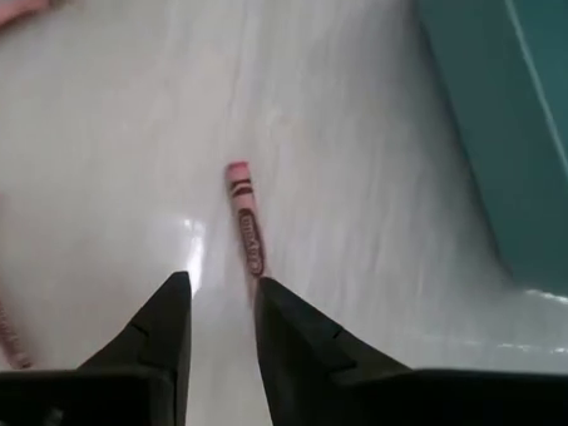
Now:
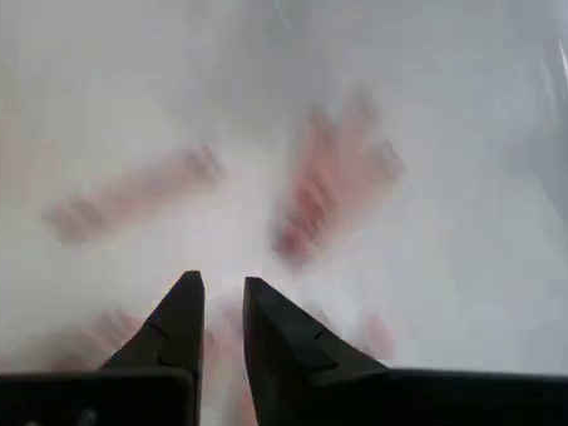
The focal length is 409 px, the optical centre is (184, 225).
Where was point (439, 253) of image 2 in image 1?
[132, 135]
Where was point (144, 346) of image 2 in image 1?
on the gripper
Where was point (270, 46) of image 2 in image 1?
out of view
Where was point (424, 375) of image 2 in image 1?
on the gripper
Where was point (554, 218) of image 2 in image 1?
[310, 116]
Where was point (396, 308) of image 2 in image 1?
[44, 192]
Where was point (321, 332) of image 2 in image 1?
on the gripper
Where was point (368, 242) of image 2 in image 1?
[29, 107]
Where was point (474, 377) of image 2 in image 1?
on the gripper
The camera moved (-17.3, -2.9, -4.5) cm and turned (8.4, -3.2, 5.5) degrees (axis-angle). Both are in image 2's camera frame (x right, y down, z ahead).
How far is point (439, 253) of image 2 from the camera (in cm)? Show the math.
Match in image 1: (132, 135)
Lens distortion: small
With the camera's turn undone = (132, 135) rotated by (-8.4, 3.2, -5.5) degrees = (151, 201)
Parallax in x = 151 - 439 = -288 px
Pixels from centre = 151 - 184 = -33 px
Depth = (focal length * move right - pixels from centre * move ahead) / parallax = (409 * (-17.3) - (-33) * (-4.5)) / (-288) = (-7075.7 - 148.5) / (-288) = -7224.2 / (-288) = 25.1 cm
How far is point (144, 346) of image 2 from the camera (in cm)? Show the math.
Match in image 1: it moves with the camera, so can't triangulate
Depth by eye ≈ 6.6 cm
